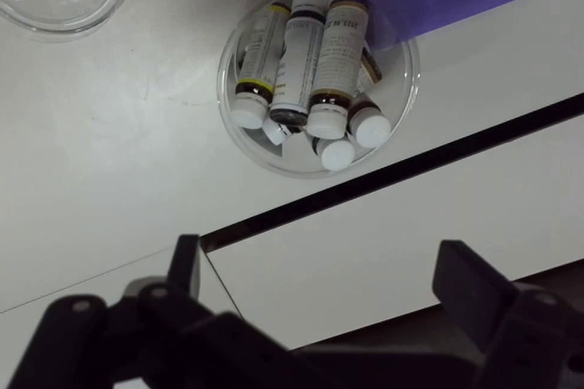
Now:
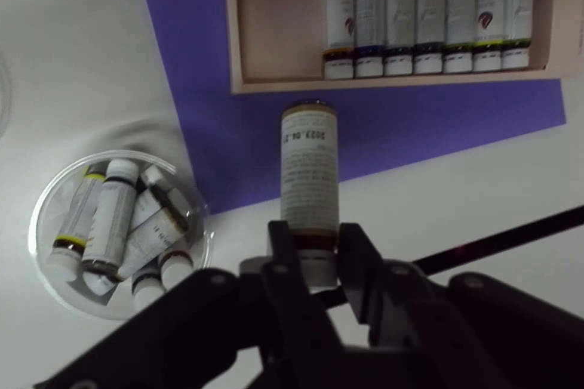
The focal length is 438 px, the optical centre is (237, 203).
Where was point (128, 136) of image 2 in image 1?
out of view
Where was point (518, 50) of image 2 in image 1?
out of view
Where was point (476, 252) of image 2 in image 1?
out of view
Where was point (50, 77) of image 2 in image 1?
out of view
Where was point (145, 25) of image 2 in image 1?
out of view
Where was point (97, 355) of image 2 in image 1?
on the gripper
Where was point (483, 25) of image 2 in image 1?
out of view
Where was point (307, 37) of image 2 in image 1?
out of view
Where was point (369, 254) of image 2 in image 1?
on the gripper
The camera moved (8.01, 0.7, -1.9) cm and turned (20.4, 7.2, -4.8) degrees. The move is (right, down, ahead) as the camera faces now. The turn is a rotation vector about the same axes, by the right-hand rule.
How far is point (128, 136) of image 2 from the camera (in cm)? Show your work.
Match in image 1: out of view, so can't triangulate
Depth by eye ≈ 34.7 cm
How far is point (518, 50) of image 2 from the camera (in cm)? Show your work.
Match in image 1: out of view, so can't triangulate
Depth by eye ≈ 34.5 cm
